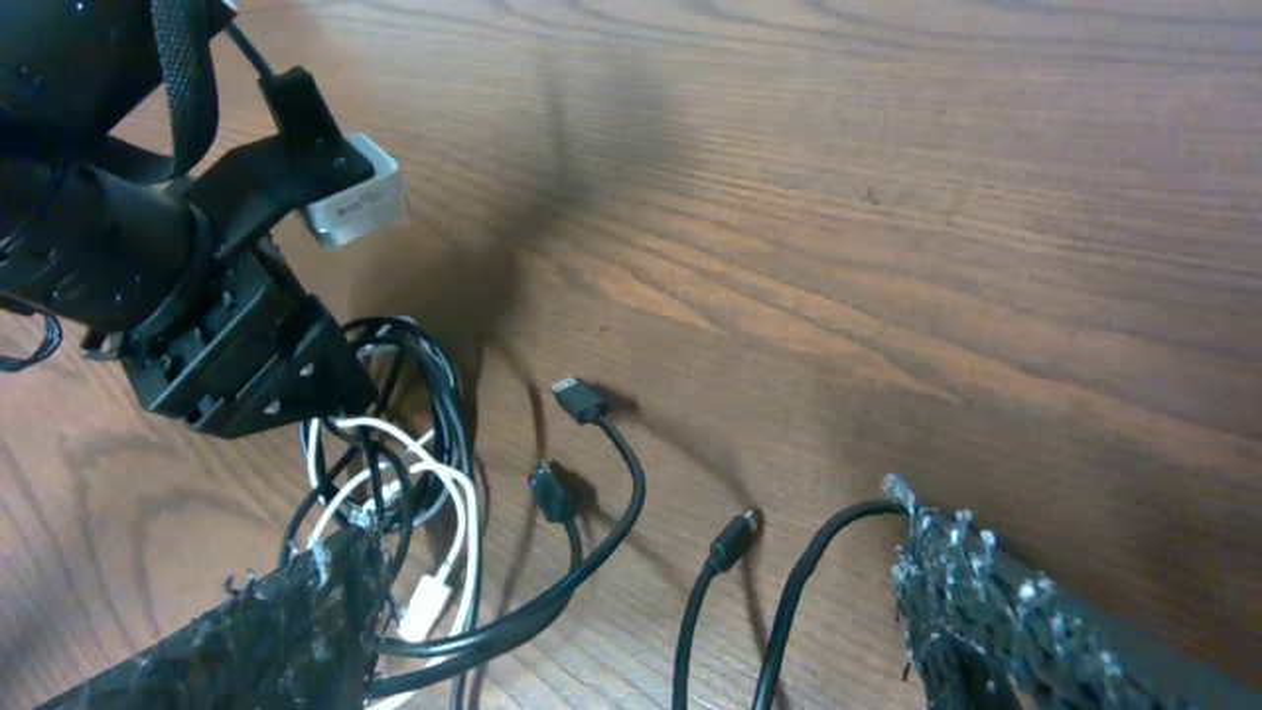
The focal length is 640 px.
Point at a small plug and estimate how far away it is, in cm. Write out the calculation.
Position in the image: (738, 535)
Endpoints: (713, 562), (757, 518)
Size in pixels = √((757 − 713)² + (562 − 518)²) = 62 px
Actual size ≈ 2.4 cm
Distance from the camera = focal length × actual size ÷ size in pixels = 640 × 2.4 ÷ 62 = 24.8 cm
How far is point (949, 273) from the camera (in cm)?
27.4
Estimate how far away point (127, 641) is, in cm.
32.3
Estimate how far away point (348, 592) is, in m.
0.085
